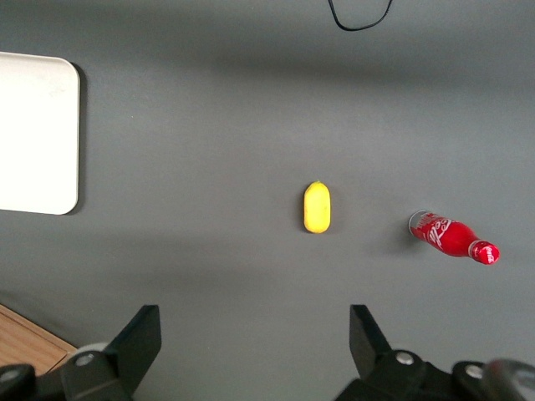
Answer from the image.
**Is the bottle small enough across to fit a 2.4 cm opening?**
No.

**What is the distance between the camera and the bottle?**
The camera sees the bottle at a depth of 45.3 cm.

